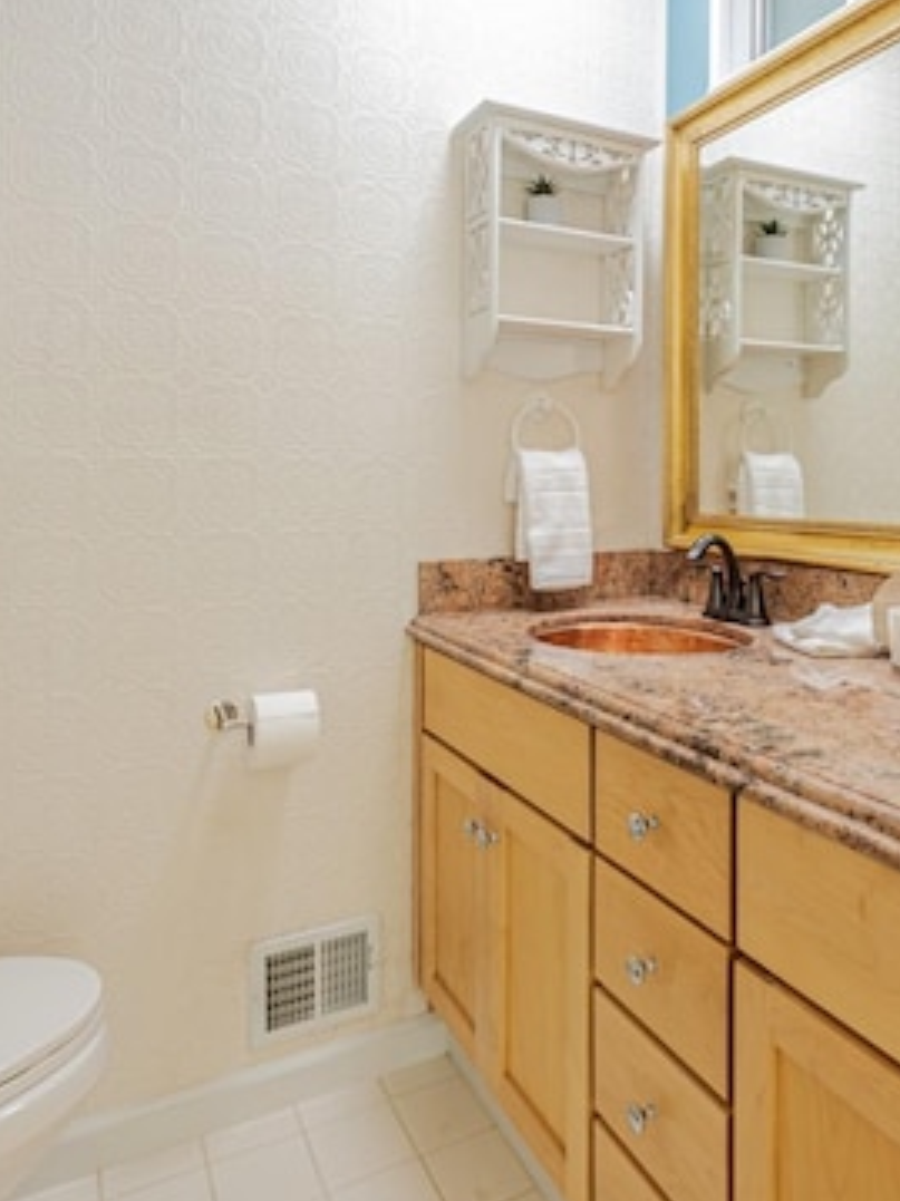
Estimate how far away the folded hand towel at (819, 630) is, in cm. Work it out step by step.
Edges: (772, 632), (875, 630)
Real size ≈ 15.8 cm
Size in pixels = √((875 − 772)² + (632 − 630)²) = 103 px
Focal length ≈ 910 px
Depth = focal length × real size ÷ size in pixels = 910 × 15.8 ÷ 103 = 139.6 cm
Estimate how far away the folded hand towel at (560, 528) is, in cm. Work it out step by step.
Edges: (551, 449), (558, 591)
Real size ≈ 27.6 cm
Size in pixels = √((558 − 551)² + (591 − 449)²) = 142 px
Depth = focal length × real size ÷ size in pixels = 910 × 27.6 ÷ 142 = 176.9 cm
